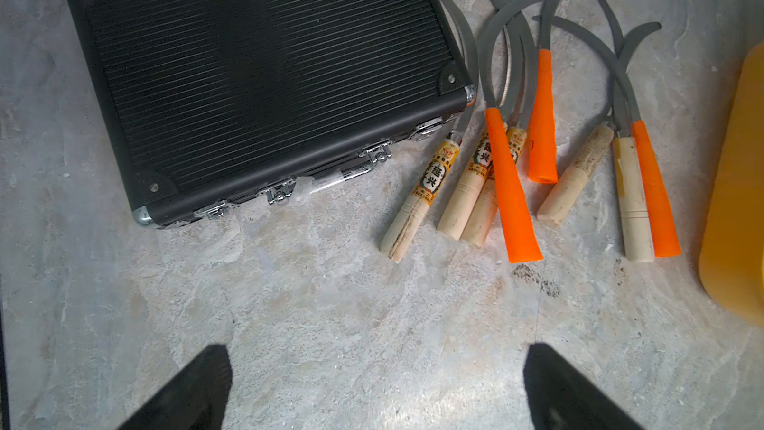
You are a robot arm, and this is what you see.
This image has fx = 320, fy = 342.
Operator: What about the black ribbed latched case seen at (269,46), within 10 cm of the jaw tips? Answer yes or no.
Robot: No
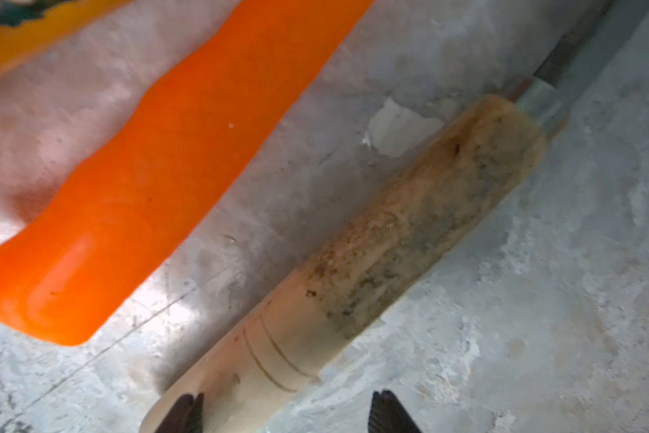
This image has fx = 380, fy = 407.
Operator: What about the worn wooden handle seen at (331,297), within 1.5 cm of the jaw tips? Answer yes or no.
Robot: No
